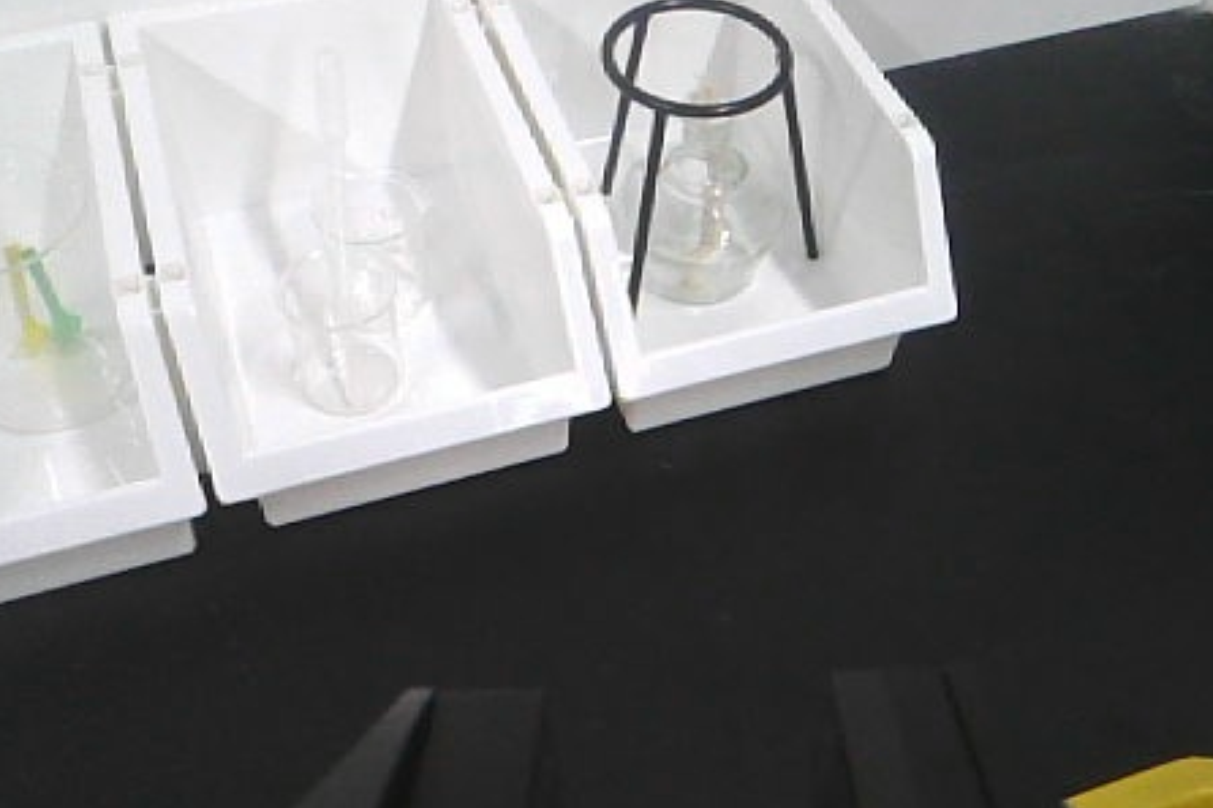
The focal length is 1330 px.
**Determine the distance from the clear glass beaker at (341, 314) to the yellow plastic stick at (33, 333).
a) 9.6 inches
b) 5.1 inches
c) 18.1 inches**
b) 5.1 inches

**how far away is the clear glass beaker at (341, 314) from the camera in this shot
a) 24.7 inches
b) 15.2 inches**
a) 24.7 inches

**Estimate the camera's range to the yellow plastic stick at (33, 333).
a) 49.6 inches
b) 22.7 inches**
b) 22.7 inches

